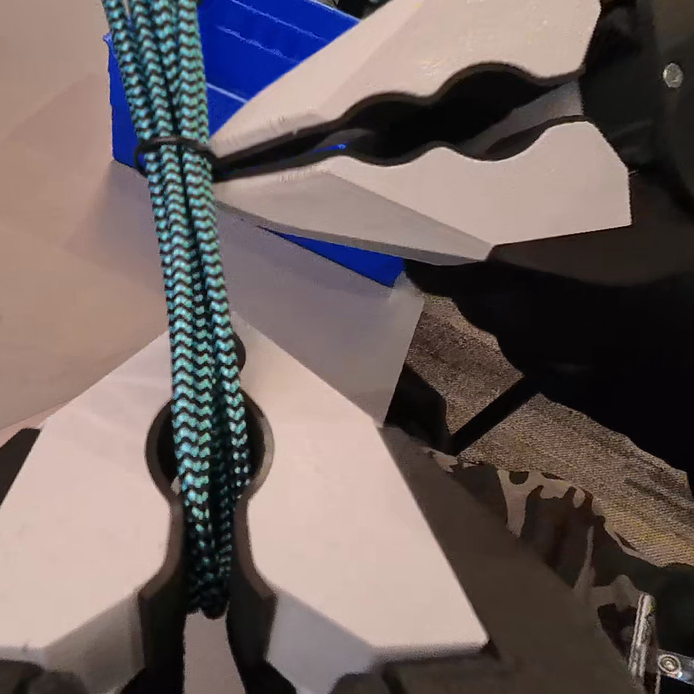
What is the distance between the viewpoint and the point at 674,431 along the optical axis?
364mm

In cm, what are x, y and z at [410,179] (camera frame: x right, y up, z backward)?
(1.0, 3.4, -12.8)

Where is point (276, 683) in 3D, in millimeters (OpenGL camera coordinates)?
(-39, -173, -284)

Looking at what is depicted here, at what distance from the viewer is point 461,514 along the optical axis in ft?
0.277

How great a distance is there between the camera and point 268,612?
0.067 m

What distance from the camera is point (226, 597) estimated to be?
9.1 centimetres

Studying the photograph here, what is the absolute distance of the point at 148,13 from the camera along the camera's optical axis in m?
0.103

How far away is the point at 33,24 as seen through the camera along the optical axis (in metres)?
0.553

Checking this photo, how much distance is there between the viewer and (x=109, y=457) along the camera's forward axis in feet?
0.269

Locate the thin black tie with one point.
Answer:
(157, 147)

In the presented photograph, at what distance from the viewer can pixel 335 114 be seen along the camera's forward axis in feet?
0.389
